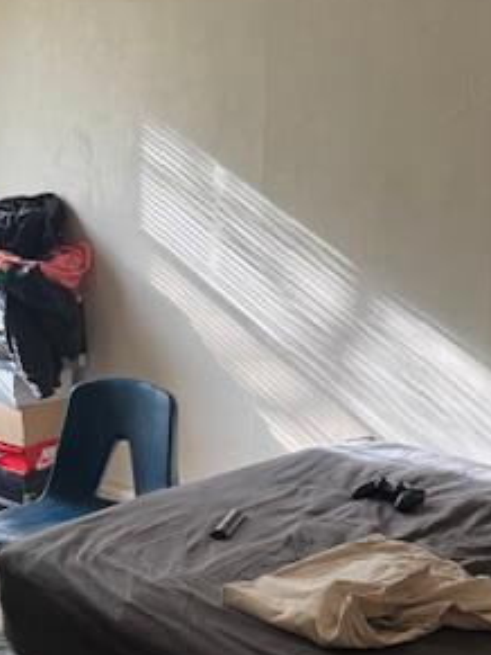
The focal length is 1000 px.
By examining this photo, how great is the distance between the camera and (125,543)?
201 centimetres

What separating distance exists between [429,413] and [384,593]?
4.79 feet

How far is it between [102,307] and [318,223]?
3.78ft

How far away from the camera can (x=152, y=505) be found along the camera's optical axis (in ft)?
7.40

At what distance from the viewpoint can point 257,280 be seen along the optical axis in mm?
3472

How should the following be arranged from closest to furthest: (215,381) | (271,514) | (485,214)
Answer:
(271,514)
(485,214)
(215,381)

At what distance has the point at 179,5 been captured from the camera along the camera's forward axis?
3.64 m

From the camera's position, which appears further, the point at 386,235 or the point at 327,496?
the point at 386,235

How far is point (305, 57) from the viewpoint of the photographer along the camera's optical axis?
3.28 meters

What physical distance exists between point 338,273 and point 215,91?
0.82 meters

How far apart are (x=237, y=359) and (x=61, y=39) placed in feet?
4.95

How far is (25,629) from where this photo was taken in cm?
196

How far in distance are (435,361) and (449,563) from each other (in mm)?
1280

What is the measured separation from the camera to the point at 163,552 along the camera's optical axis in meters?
1.97

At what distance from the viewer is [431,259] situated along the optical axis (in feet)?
9.89

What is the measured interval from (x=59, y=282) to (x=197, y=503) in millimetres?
1861

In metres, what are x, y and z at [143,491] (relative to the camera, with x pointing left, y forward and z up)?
(0.29, 2.77, -0.46)

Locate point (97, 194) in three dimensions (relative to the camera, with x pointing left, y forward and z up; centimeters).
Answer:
(58, 403, 52)

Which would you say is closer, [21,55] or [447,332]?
[447,332]

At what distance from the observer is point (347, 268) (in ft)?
10.5

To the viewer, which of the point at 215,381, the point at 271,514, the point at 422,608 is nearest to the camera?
the point at 422,608

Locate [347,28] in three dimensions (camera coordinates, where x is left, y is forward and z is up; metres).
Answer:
(-0.31, 3.16, 0.90)

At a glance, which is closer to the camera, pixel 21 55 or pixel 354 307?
pixel 354 307
